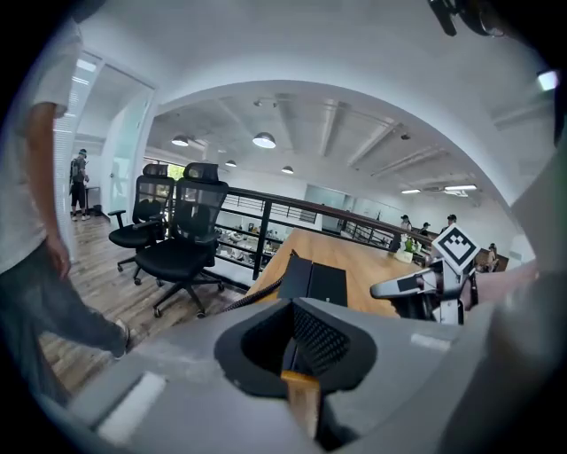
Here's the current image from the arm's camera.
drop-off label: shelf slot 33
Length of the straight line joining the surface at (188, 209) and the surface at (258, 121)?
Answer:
3.96 metres
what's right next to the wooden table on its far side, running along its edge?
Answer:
a metal railing
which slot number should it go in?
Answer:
slot 33
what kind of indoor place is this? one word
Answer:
office
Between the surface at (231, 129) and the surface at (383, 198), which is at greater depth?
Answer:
the surface at (383, 198)
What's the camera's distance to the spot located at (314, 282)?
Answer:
0.23 metres
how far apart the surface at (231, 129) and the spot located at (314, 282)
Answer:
5.32 metres
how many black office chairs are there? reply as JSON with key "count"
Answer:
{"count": 2}
